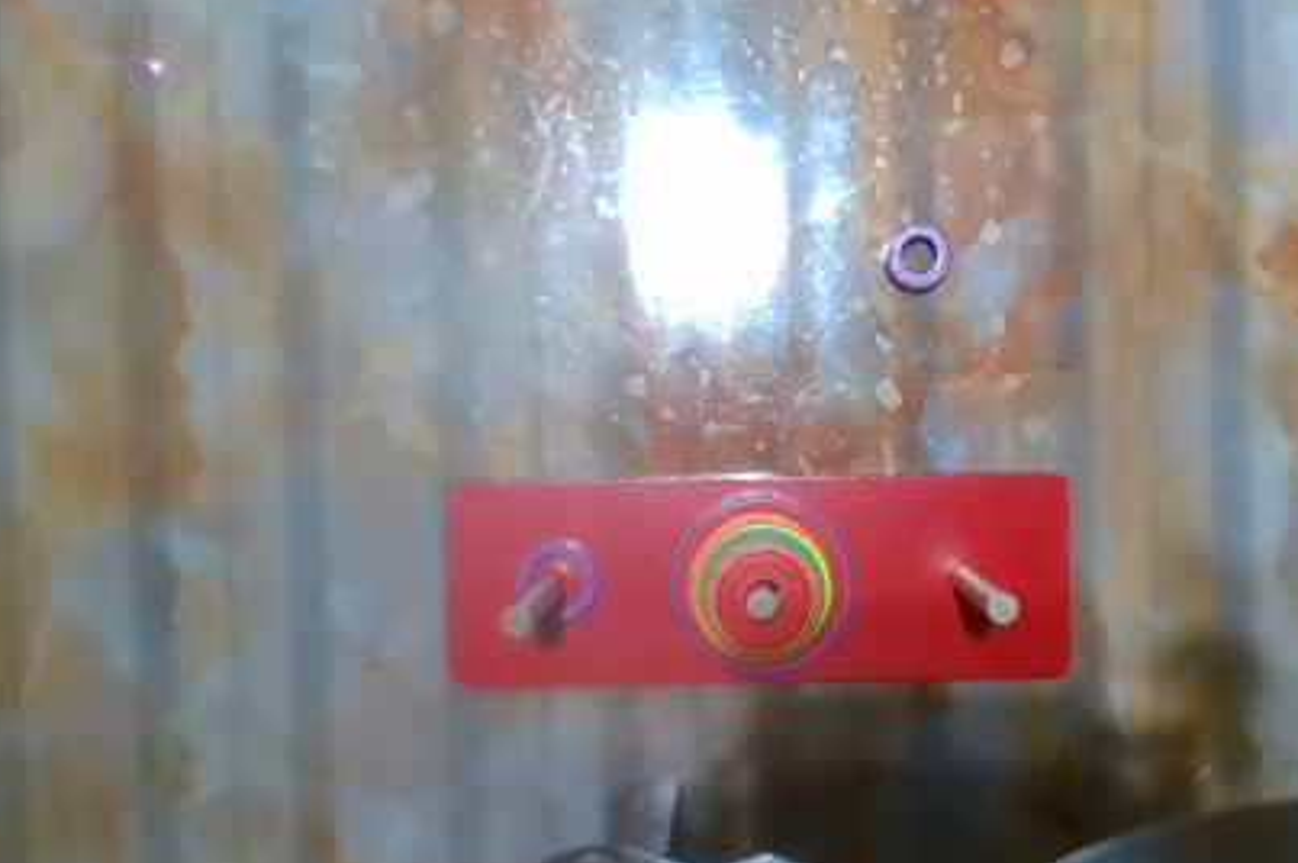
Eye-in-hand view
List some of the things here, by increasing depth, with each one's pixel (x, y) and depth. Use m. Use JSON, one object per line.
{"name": "multicolored ring stack", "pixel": [761, 581], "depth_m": 0.367}
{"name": "red peg board", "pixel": [694, 578], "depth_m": 0.387}

